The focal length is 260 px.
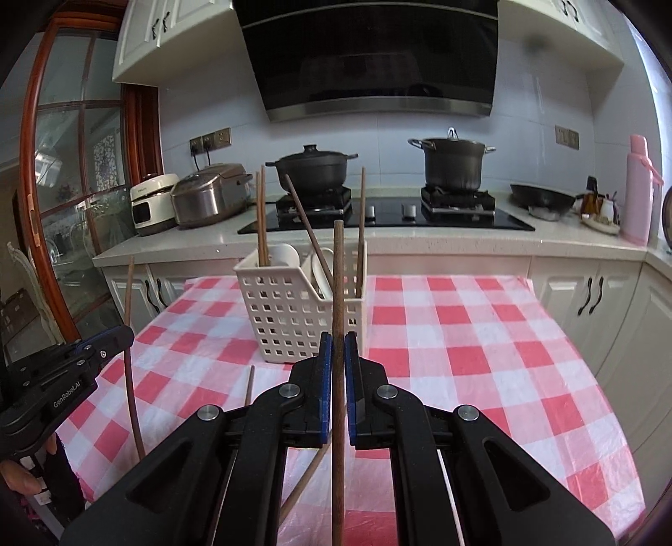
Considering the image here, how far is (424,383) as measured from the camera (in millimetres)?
289

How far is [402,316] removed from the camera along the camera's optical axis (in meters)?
0.43

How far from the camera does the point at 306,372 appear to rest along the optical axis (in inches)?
3.56

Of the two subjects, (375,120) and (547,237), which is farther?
(375,120)

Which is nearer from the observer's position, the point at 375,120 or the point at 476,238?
the point at 476,238

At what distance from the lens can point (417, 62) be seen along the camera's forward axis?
64.7 centimetres

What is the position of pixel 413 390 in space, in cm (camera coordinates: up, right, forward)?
(-13.6, 9.1, 28.1)

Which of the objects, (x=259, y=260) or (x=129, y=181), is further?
(x=129, y=181)

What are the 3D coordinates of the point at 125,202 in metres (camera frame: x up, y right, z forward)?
(0.448, -1.268, 1.118)

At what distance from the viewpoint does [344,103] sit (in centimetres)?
83.2

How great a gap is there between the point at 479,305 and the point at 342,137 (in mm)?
882

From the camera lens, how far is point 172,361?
34.7cm

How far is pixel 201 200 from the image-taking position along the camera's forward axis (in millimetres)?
791

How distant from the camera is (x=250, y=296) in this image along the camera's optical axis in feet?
0.98

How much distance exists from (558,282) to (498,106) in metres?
0.82

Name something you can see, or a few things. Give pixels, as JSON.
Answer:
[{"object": "pink flask", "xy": [641, 189]}]

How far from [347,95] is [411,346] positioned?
903mm

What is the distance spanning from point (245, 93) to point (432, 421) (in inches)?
52.25
